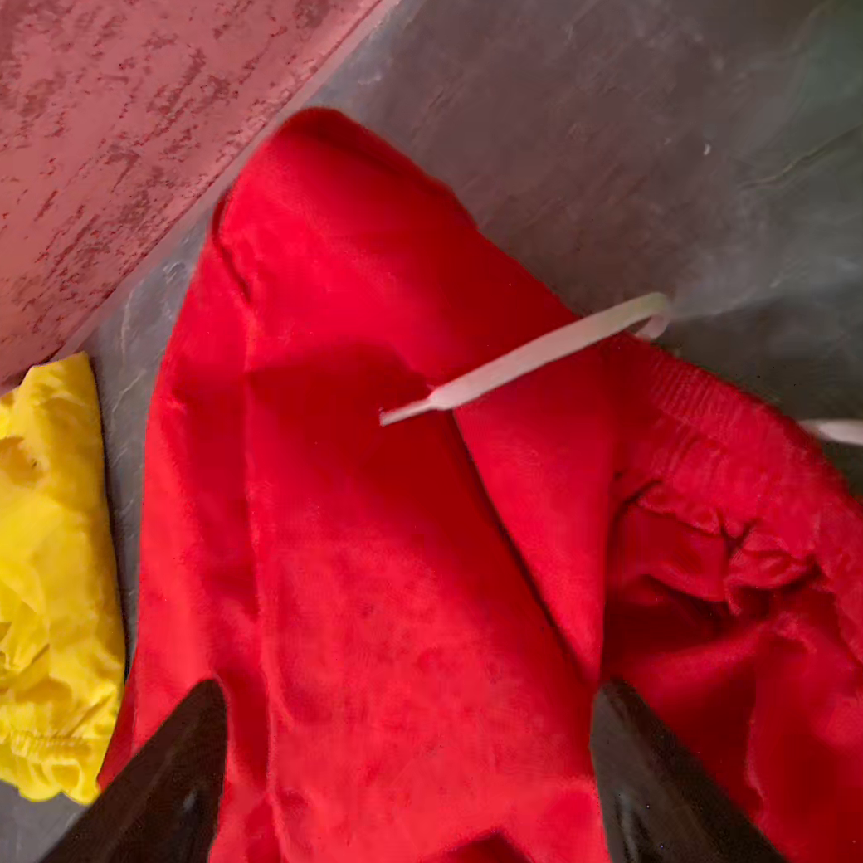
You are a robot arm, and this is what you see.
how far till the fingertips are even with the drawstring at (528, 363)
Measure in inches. 2.5 inches.
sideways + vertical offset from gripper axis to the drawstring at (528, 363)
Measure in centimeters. Right 3.2 centimeters and up 3.3 centimeters.
